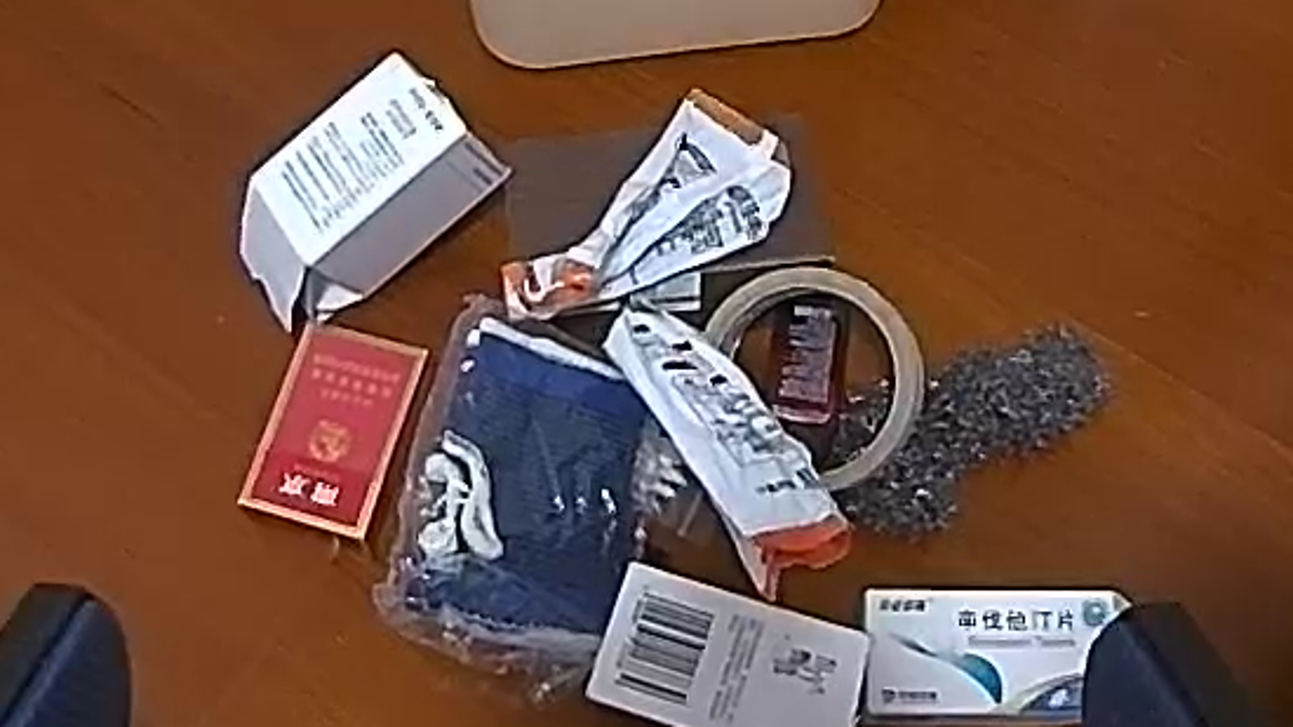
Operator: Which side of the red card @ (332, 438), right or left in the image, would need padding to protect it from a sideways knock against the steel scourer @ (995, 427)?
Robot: Right
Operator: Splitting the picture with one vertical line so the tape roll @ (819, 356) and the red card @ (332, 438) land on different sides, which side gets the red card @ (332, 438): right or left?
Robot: Left
